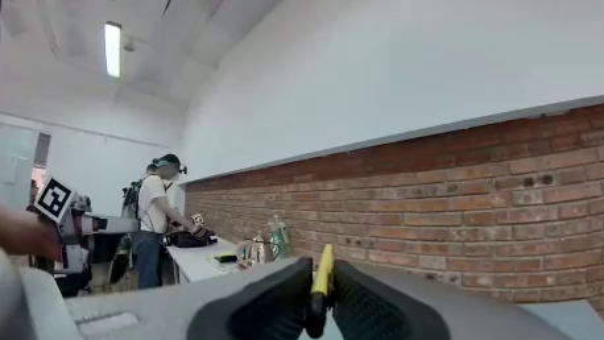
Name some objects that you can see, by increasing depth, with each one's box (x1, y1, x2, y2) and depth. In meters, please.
1. clear plastic bottle: [269, 215, 289, 258]; 1.192 m
2. black bag: [162, 228, 218, 248]; 1.527 m

